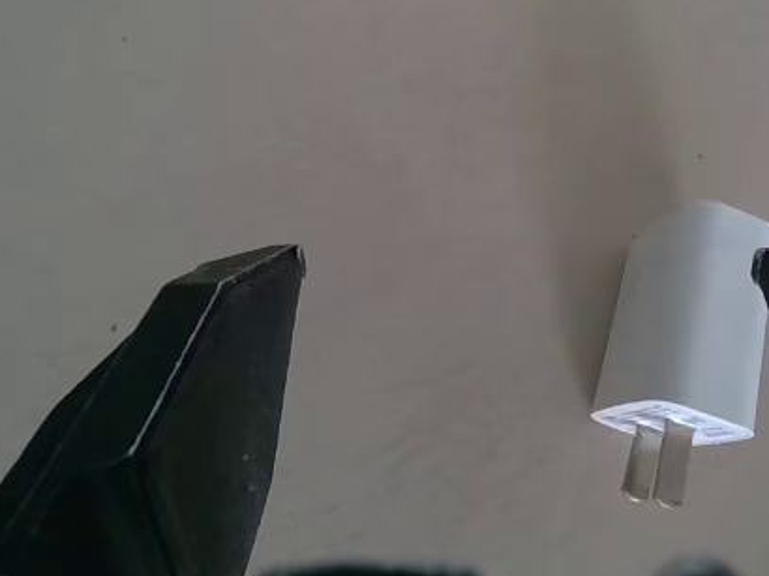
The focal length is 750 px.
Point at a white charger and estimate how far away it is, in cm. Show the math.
Position in the image: (694, 331)
Opposite edges: (661, 503), (704, 202)
Size in pixels = √((704 - 661)² + (503 - 202)²) = 304 px
Real size ≈ 7.4 cm
Depth = focal length · real size / size in pixels = 750 · 7.4 / 304 = 18.3 cm
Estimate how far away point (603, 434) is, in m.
0.179
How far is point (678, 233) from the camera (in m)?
0.189
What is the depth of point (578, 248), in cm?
19.6
